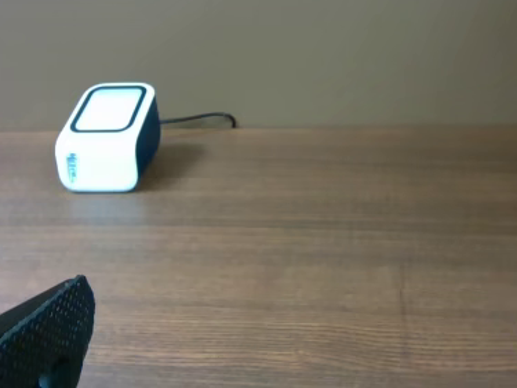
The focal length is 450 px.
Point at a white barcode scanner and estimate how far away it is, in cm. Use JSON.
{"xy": [110, 133], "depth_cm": 48.4}
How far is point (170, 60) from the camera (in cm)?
60.8
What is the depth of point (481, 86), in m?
0.614
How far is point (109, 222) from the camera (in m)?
0.444
